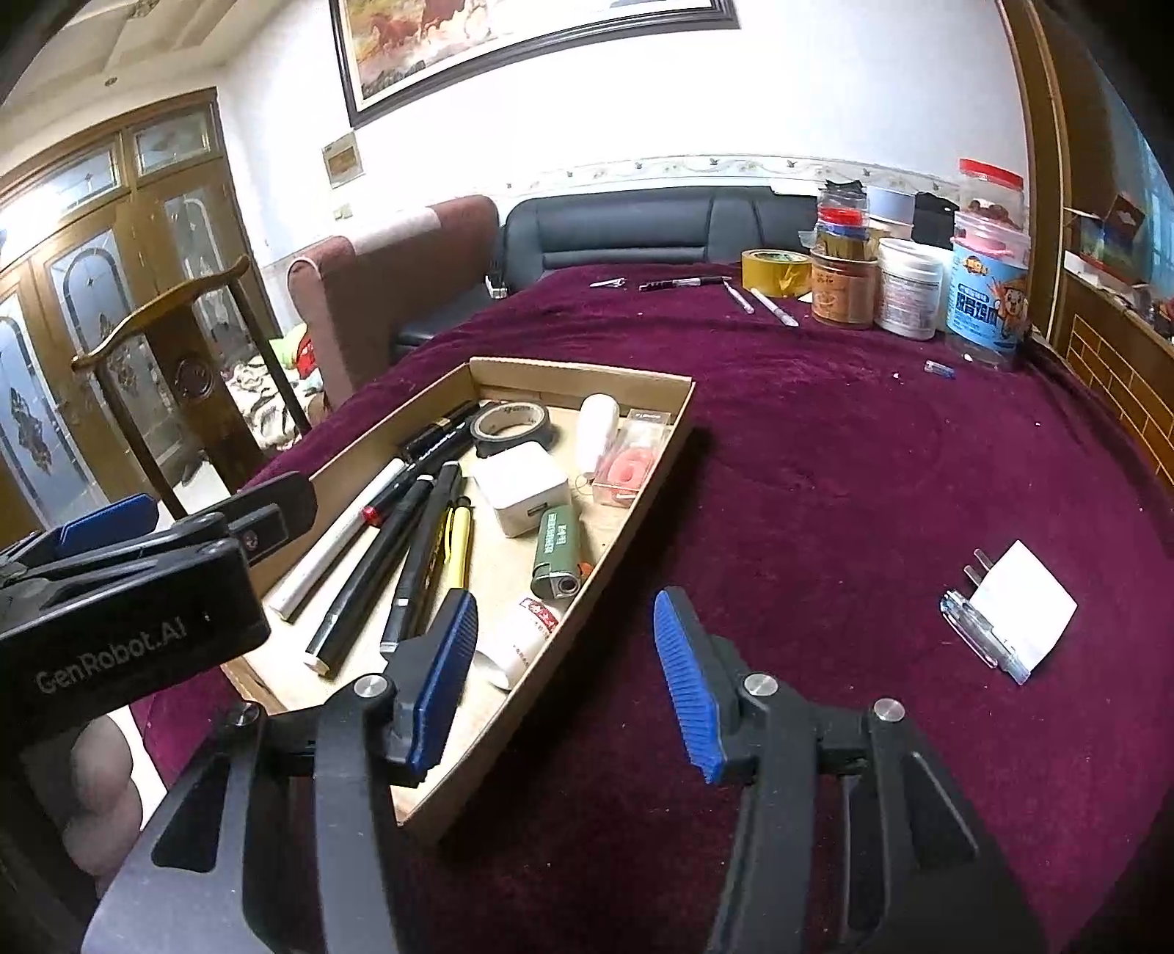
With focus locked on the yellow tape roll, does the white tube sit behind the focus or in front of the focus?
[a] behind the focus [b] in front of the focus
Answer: b
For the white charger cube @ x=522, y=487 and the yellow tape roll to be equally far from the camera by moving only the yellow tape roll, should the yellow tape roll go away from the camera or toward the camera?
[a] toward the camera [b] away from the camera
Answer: a
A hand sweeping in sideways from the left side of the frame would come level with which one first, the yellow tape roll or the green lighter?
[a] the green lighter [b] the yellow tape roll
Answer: a
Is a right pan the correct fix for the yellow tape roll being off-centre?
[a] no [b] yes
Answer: b
